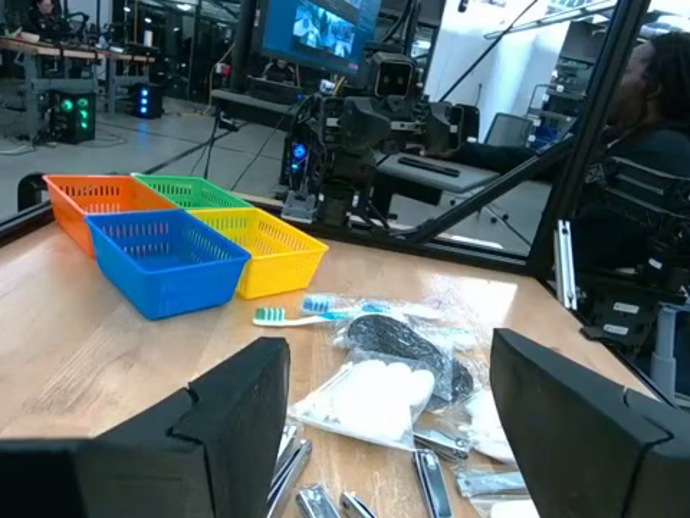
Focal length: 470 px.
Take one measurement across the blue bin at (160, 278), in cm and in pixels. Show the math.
Physical size ≈ 15.5 cm
Opposite edges: (101, 268), (249, 258)
Size in the image = √((249 − 101)² + (268 − 258)²) = 148 px
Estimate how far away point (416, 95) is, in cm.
58.7
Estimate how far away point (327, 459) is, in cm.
32.1
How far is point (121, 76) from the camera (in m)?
4.46
